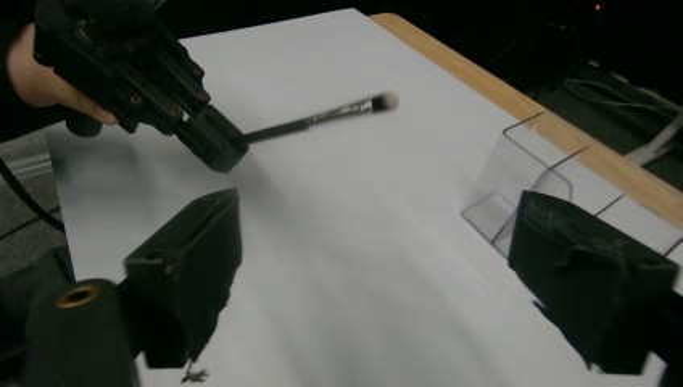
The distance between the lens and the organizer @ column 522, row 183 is 267 millimetres.
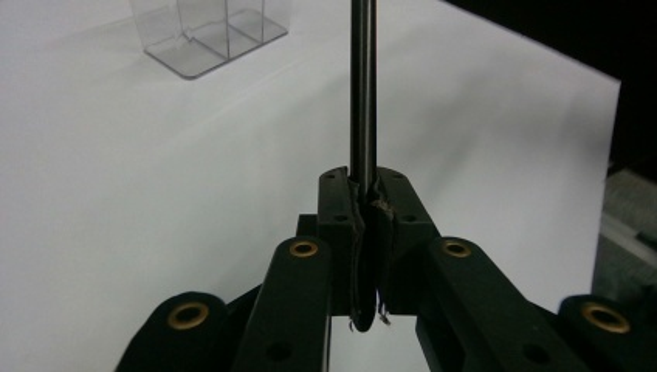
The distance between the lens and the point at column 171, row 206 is 195 millimetres.
